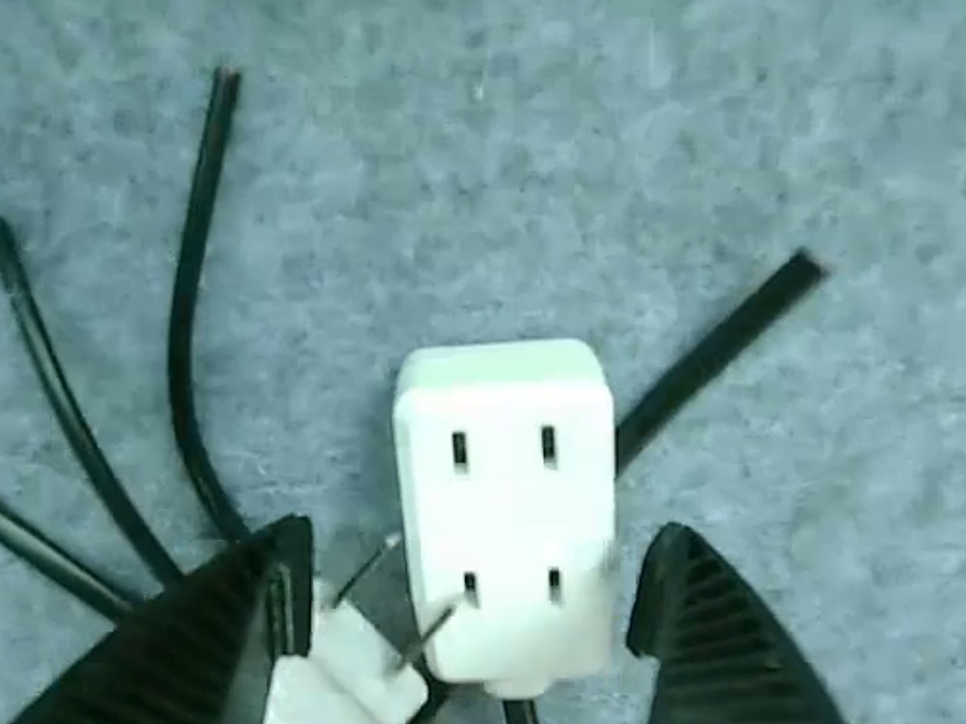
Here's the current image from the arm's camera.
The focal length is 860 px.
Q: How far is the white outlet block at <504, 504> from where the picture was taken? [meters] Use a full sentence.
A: The distance from the camera to the white outlet block at <504, 504> is 0.131 m.
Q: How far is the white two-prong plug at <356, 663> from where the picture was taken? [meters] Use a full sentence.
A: The distance from the camera to the white two-prong plug at <356, 663> is 0.147 m.
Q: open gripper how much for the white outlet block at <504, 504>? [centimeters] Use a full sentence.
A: The white outlet block at <504, 504> has a width of 3.2 cm.
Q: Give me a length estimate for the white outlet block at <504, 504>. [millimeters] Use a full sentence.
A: From one end to the other, the white outlet block at <504, 504> is roughly 58 mm.
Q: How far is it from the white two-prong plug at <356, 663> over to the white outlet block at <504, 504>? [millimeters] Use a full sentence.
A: Between the white two-prong plug at <356, 663> and the white outlet block at <504, 504>, the distance is 40 mm.
